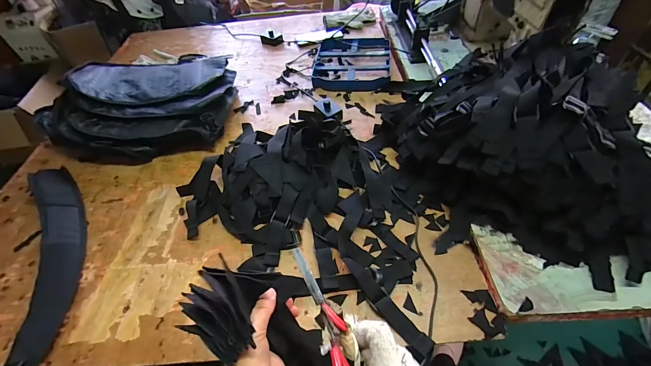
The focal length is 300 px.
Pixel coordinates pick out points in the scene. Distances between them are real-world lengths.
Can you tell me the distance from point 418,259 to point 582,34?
0.77 meters

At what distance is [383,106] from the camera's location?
75.6 cm

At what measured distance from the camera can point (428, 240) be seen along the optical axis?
52.6cm

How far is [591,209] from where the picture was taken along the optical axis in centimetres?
42.6

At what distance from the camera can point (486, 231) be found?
1.700 feet

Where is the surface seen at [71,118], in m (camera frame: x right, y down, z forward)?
(-0.586, -0.149, 0.693)

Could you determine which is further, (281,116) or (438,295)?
(281,116)

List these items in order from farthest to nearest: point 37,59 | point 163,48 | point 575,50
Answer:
point 37,59 > point 163,48 > point 575,50

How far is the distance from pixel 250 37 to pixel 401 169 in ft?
2.75

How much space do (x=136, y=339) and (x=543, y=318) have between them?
0.60 m

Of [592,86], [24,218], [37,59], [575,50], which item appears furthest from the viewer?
[37,59]

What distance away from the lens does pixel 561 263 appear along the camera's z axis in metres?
0.47

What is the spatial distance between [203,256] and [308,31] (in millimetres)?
884

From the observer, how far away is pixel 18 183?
2.341 feet

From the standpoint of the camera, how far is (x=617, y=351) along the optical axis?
0.94 m

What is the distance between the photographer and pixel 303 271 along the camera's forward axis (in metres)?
0.31

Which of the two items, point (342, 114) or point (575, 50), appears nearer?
point (575, 50)

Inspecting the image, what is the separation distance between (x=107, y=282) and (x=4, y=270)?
227 mm

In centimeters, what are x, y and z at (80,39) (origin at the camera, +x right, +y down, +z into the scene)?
(-144.5, -84.6, 176.6)

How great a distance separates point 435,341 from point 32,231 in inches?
31.51

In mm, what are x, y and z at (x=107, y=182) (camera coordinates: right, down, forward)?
(-496, -1, 684)

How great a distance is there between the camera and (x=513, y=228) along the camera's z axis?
19.33 inches

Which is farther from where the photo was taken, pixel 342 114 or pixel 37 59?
pixel 37 59
